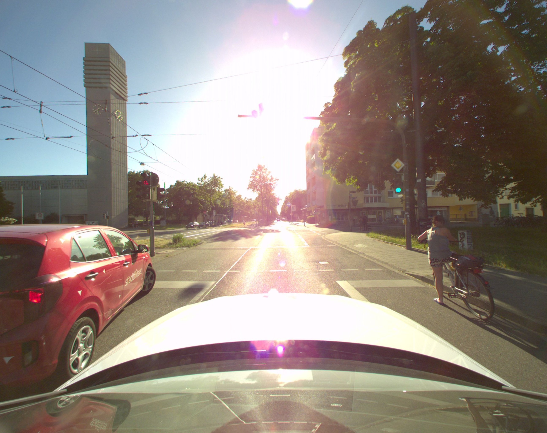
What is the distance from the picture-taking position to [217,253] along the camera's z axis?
927 centimetres

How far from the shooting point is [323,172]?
13.8 meters

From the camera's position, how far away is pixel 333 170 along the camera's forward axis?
14.5 m

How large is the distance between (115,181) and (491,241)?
58.7 metres

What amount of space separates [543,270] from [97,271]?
833 cm

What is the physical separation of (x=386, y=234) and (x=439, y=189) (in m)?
4.52

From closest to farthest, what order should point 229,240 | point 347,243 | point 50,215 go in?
point 347,243, point 229,240, point 50,215

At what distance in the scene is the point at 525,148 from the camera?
8.27m

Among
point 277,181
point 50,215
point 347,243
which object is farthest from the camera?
point 50,215

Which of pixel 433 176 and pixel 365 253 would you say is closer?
pixel 365 253

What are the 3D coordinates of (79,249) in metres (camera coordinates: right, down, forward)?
(-2.17, 0.37, 2.25)

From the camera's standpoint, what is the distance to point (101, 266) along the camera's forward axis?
94.1 inches

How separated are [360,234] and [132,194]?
2517 inches

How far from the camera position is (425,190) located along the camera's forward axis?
966 cm

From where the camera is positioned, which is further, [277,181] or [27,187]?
[27,187]

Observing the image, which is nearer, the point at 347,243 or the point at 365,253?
the point at 365,253

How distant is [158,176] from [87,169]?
50422 mm

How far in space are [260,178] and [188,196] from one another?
35304 millimetres

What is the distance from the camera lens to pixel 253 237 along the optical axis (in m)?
16.9

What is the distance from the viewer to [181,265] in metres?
6.80

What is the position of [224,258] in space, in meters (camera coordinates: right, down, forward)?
(-2.01, 1.64, 7.81)

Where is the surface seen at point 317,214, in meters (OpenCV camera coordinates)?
(9.17, -0.24, 46.27)

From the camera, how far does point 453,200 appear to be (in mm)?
39843
